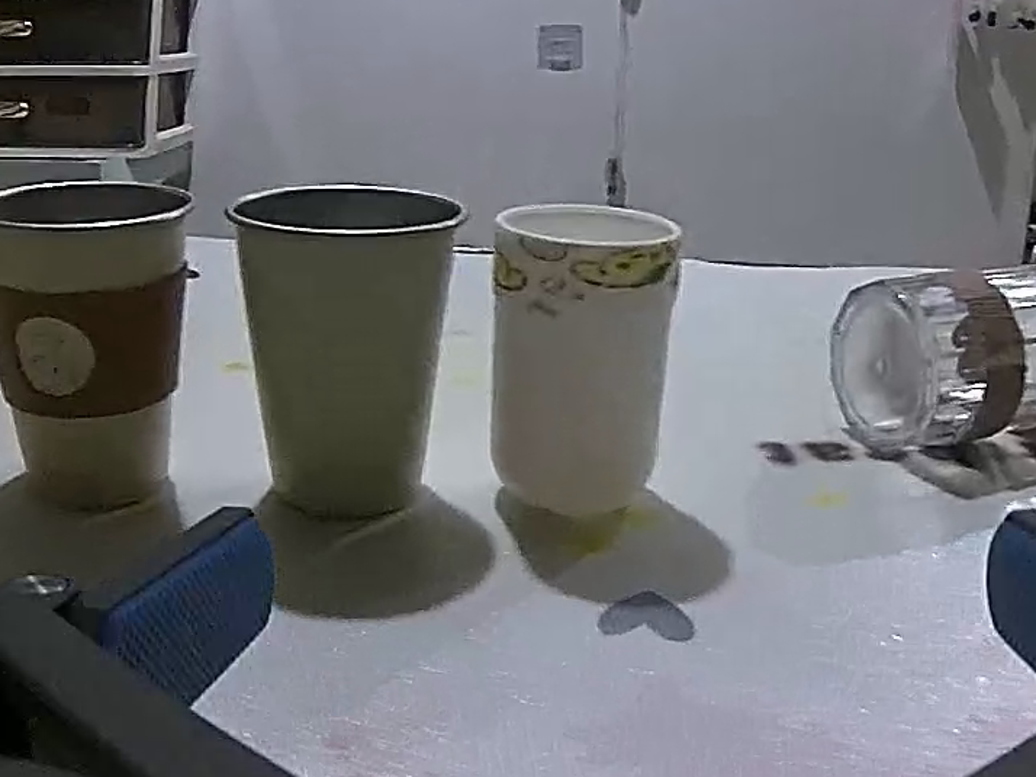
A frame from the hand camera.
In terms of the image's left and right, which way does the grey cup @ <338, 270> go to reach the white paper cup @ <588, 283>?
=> Right.
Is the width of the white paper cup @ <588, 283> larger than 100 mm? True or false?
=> False.
